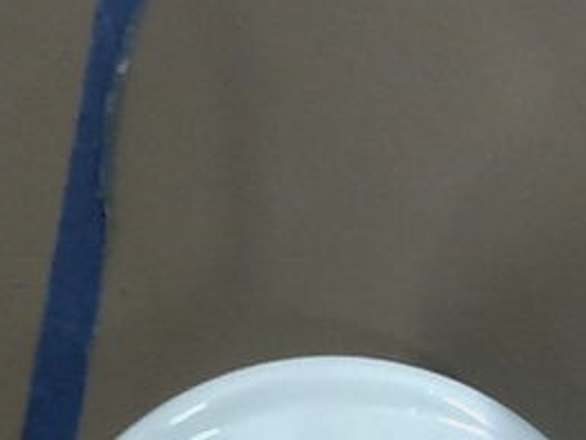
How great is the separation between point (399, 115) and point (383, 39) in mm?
14

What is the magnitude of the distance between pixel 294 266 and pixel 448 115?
0.04 meters

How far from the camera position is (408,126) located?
7.35 inches

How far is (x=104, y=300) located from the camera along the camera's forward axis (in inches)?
7.18

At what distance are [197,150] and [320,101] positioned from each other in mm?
24

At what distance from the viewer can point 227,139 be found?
0.606 ft

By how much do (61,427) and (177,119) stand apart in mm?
58

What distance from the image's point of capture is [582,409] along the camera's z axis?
18.6cm

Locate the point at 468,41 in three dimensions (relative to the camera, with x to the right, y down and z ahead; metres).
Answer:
(0.031, -0.032, 0.188)

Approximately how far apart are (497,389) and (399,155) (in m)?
0.04

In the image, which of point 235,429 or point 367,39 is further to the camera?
point 367,39

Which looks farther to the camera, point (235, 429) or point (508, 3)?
point (508, 3)

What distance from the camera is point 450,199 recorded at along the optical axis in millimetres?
187

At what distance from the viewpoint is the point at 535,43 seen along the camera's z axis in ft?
0.62

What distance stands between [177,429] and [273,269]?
0.03 meters

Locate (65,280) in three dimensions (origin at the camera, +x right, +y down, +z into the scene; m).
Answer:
(-0.040, 0.011, 0.182)

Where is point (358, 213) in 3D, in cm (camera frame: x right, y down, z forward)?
(1.2, -0.1, 18.5)

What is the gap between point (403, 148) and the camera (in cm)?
18.6

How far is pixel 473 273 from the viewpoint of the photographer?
0.19m

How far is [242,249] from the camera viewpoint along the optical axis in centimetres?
18.4
